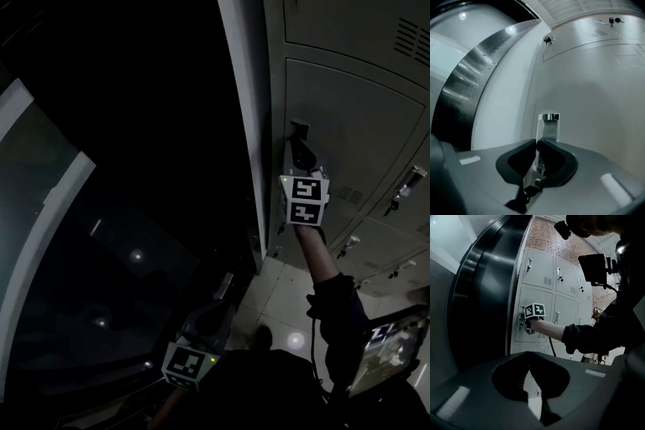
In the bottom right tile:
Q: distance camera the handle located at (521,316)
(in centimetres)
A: Close to 44.8 centimetres.
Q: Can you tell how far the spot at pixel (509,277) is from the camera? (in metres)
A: Somewhere near 0.239 metres.
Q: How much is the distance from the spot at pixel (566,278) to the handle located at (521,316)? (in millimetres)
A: Close to 570 millimetres.
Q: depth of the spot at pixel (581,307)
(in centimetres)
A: Looks like 62.4 centimetres.
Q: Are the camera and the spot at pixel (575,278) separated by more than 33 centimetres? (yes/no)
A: yes
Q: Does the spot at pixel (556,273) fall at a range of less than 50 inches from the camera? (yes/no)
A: yes
